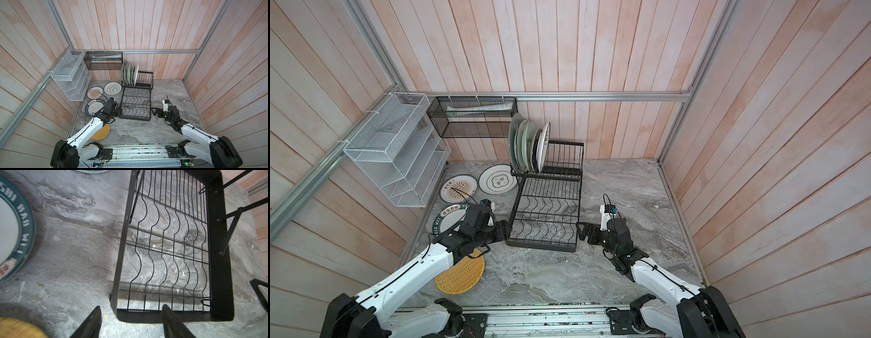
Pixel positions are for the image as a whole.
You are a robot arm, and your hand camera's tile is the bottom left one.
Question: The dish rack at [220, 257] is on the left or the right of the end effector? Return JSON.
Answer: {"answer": "right"}

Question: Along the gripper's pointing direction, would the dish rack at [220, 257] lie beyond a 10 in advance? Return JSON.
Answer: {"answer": false}

